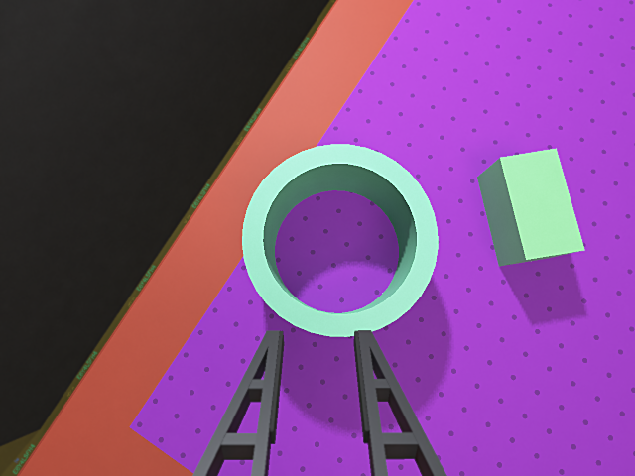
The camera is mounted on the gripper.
[request] Between point (x=7, y=271) and the block at (x=529, y=208), which is further from where the shot was taken?
[reply] point (x=7, y=271)
[request] please estimate depth for point (x=219, y=206)
No need to be exact.
[reply] 25 cm
[request] Distance of point (x=101, y=9) from the lens? No need to be exact.
[reply] 52 cm
[request] What's the distance to point (x=360, y=156) from the camera position? No need to be exact.
[reply] 21 cm
[request] Please report how much more distance separates the camera from point (x=201, y=273) than from point (x=320, y=329). No need to be exact.
[reply] 5 cm
[request] I want to know how far point (x=282, y=459) is from the camera. No need to be exact.
[reply] 23 cm
[request] Not the pixel distance, the real one: how far is the block at (x=529, y=208) from point (x=360, y=156)? No need to be exact.
[reply] 10 cm
